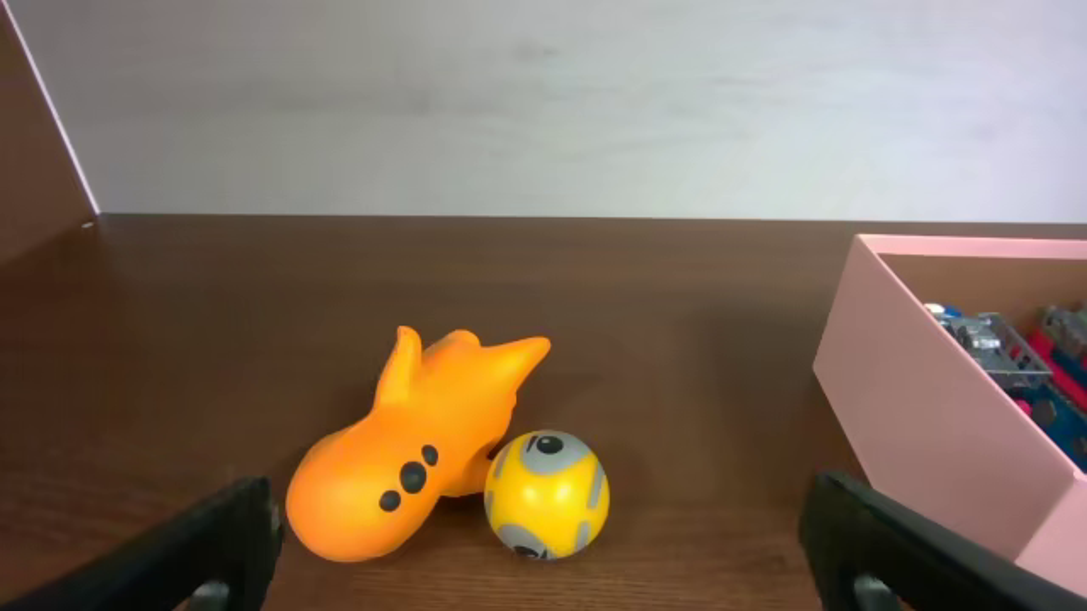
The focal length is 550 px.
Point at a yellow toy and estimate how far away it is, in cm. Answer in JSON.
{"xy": [546, 489], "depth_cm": 23.9}
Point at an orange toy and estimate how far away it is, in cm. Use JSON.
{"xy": [405, 459], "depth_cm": 24.4}
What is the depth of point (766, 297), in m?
0.467
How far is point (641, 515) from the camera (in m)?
0.284
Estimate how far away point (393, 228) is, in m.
0.594
